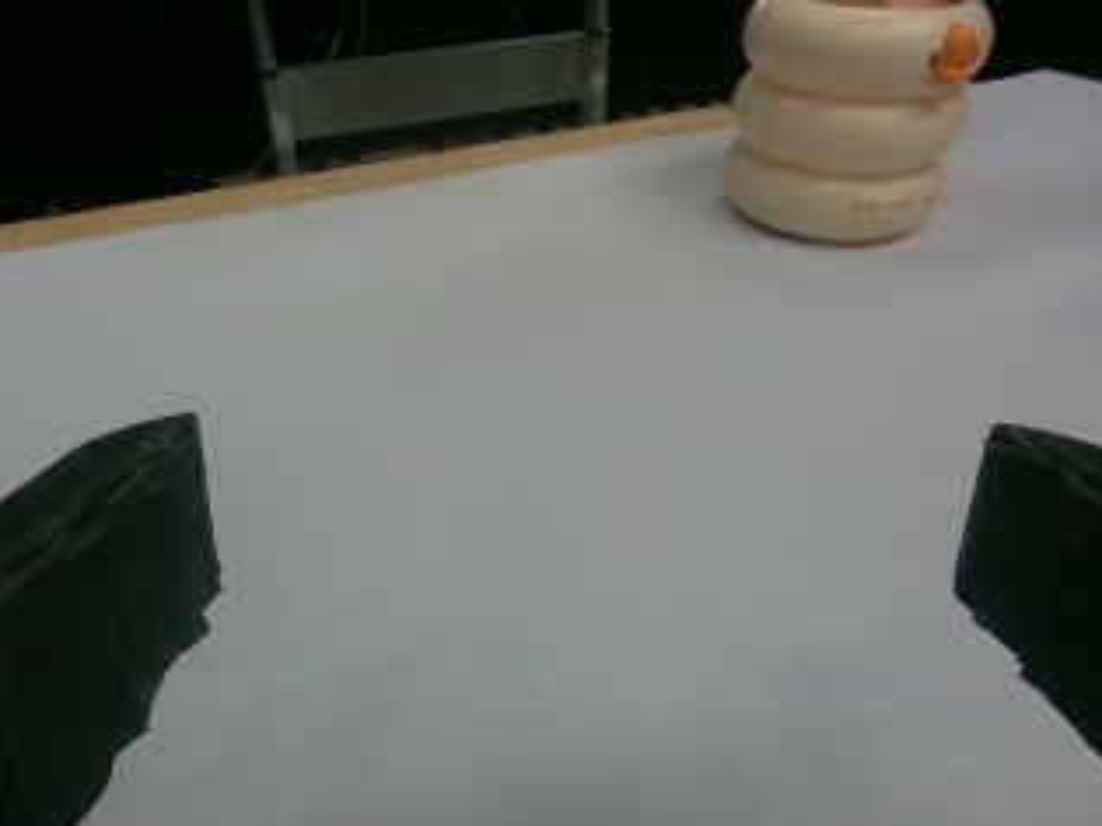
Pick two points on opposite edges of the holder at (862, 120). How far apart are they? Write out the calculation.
True size ≈ 9.9 cm
Edge pixels: (732, 100), (961, 129)
Apparent size = √((961 − 732)² + (129 − 100)²) = 231 px
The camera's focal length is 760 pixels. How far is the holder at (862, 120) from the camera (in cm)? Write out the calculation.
Depth = focal length × true size ÷ apparent size = 760 × 9.9 ÷ 231 = 32.6 cm
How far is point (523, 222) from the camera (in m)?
0.386
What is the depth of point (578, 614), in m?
0.194
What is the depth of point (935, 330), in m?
0.297
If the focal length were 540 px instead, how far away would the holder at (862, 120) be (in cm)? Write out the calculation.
Depth = focal length × true size ÷ apparent size = 540 × 9.9 ÷ 231 = 23.1 cm
